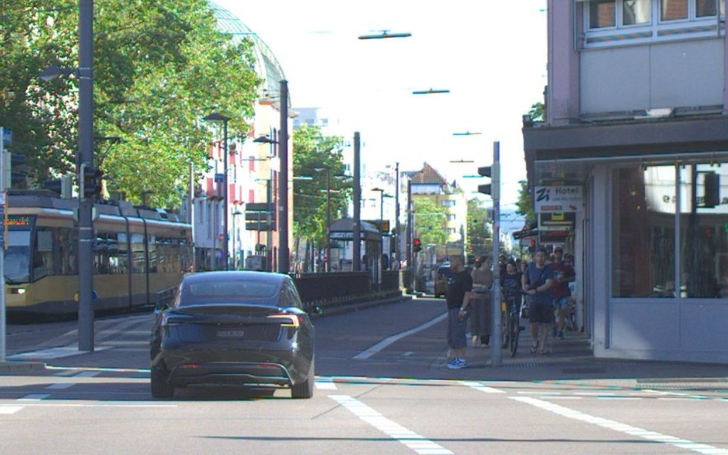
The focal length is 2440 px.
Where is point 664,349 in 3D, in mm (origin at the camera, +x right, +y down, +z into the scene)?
(4762, 1928, 38854)

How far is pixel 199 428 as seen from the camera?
77.5ft

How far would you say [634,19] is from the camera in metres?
39.5

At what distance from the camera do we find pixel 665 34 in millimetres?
38279

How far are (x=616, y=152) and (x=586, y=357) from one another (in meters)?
5.90

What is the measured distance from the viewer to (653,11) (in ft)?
141

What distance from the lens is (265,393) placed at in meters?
26.2

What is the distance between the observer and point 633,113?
38543 mm

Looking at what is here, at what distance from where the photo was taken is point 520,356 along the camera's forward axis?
125 feet

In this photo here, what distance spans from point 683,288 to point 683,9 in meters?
9.83

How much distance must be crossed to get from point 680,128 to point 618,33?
2.56 m

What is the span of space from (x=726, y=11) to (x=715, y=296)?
6309 mm

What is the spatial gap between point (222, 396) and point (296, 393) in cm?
82

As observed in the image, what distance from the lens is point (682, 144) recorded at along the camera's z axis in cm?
3699

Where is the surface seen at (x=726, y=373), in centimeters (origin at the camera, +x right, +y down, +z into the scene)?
(556, 223, 3764)

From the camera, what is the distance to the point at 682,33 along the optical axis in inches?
1495

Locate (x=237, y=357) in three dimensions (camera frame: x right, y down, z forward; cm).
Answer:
(-136, 138, 2614)
